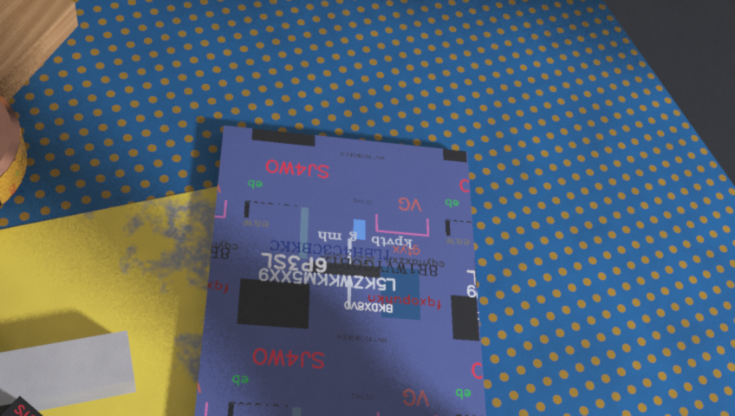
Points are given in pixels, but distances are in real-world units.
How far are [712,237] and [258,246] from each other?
12.46 inches

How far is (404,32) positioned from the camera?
2.136ft

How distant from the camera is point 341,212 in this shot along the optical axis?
54.9 centimetres

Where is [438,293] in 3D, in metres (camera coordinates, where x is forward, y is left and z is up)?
(0.533, -0.043, -0.052)

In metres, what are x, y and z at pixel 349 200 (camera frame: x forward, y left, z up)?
(0.555, 0.011, 0.005)

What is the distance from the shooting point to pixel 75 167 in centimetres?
54.3

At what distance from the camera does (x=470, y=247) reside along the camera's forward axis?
21.81 inches

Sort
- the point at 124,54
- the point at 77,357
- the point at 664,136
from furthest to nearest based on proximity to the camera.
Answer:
the point at 664,136
the point at 124,54
the point at 77,357

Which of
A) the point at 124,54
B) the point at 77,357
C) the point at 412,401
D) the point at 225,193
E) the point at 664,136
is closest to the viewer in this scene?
the point at 77,357

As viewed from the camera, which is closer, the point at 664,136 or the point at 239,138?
the point at 239,138

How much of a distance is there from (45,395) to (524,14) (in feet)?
1.467

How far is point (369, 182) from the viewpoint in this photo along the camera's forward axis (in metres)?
0.564

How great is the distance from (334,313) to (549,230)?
0.166 m

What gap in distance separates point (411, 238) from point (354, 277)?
4.7 cm

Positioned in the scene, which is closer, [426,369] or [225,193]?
[426,369]

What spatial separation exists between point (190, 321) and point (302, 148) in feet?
0.445

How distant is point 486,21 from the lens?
0.673 m

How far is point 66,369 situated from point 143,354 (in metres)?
0.046

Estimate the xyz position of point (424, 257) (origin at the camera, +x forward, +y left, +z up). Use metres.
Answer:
(0.544, -0.035, -0.031)

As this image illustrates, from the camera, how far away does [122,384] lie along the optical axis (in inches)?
18.26

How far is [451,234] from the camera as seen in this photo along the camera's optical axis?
55.6 cm

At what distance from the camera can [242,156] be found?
0.556m

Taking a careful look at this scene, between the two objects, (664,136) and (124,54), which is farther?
(664,136)
